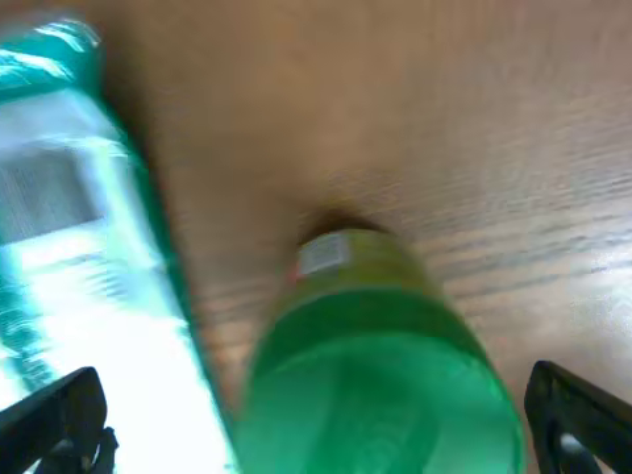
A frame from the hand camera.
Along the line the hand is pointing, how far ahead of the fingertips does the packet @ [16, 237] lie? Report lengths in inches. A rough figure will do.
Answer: Around 3 in forward.
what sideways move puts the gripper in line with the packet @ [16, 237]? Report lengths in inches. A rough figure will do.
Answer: About 4 in to the left.
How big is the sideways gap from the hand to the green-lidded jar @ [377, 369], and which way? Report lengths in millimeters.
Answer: It comes to 13 mm to the right.
